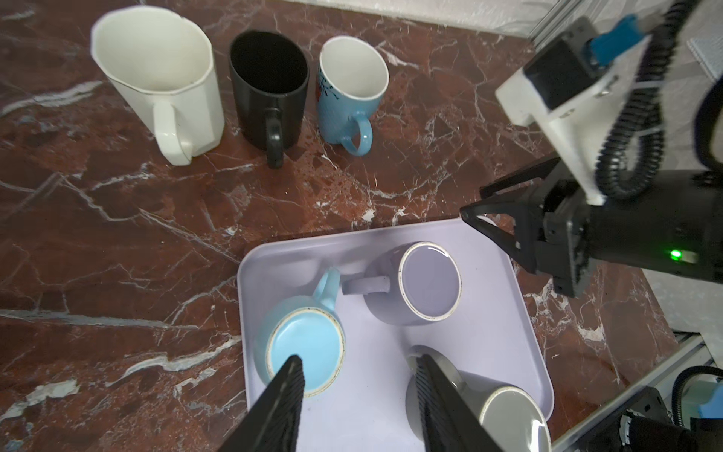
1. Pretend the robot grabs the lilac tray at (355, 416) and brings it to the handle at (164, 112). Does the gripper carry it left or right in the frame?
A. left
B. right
A.
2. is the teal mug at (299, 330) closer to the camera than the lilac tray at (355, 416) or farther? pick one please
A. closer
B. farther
A.
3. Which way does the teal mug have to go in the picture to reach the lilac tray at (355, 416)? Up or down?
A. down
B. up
A.
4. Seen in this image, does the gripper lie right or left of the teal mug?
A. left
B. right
B.
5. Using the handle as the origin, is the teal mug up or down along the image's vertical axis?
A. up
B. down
B.
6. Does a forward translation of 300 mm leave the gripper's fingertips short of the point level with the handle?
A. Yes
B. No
B.
